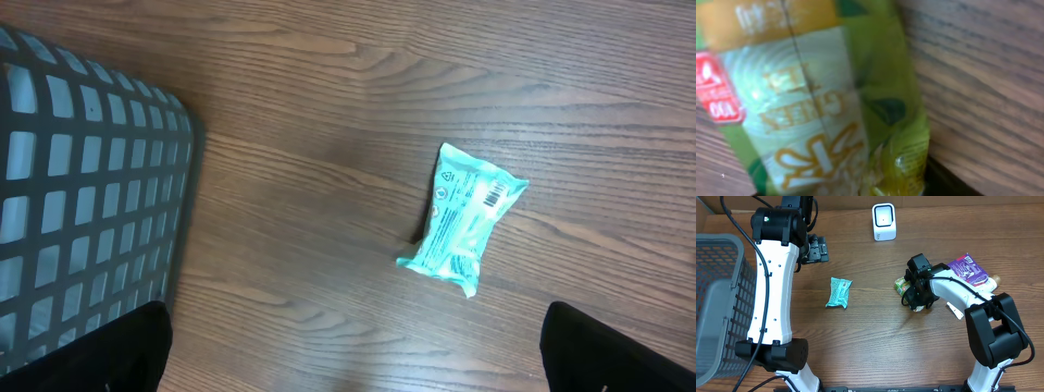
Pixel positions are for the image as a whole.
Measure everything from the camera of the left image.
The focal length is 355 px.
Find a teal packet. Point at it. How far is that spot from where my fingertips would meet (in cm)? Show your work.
Where the fingertips would meet: at (345, 322), depth ≈ 9.5 cm
Teal packet: at (462, 218), depth ≈ 32.8 cm
Ahead = object depth - fingertip depth = 32.8 - 9.5 = 23.3 cm
Right of the fingertips ≈ 10.6 cm
Down from the fingertips ≈ -1.4 cm
Straight-line distance = sqrt(ahead^2 + right^2 + down^2) = sqrt(23.3^2 + 10.6^2 + (-1.4)^2) = 25.6 cm
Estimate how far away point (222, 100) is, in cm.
39.0
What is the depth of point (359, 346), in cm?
39.2
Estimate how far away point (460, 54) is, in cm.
33.7
